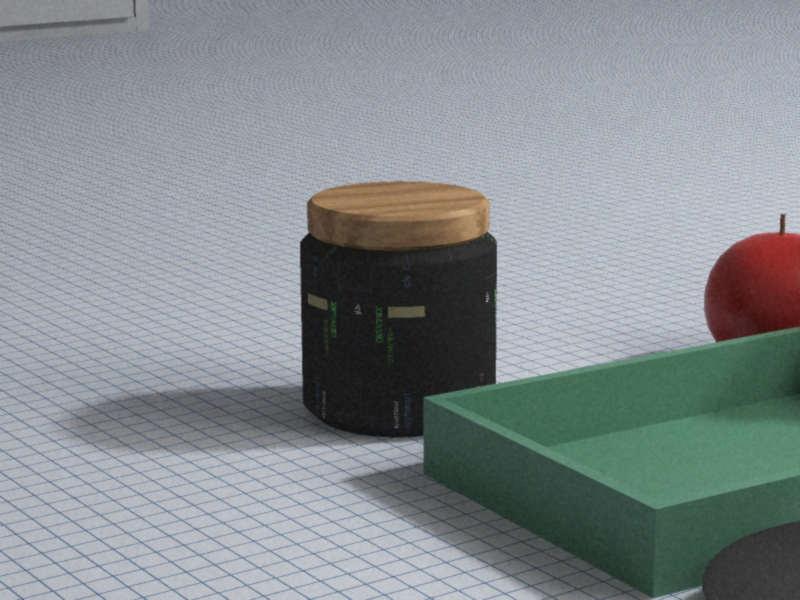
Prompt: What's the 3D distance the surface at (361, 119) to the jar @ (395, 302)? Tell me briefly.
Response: About 0.86 meters, straight-line.

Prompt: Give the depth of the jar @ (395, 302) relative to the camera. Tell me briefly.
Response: 0.82 meters, roughly.

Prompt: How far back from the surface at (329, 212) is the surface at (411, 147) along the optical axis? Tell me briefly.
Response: by 0.70 meters

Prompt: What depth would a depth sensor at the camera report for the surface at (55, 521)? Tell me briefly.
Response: Close to 0.74 meters.

